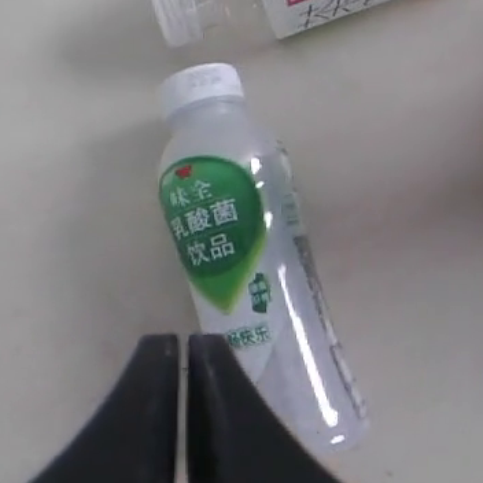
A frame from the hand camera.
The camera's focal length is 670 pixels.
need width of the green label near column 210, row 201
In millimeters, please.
41 millimeters

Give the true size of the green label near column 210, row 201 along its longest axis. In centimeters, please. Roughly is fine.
6 centimeters

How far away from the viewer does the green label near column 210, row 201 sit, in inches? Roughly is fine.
11 inches

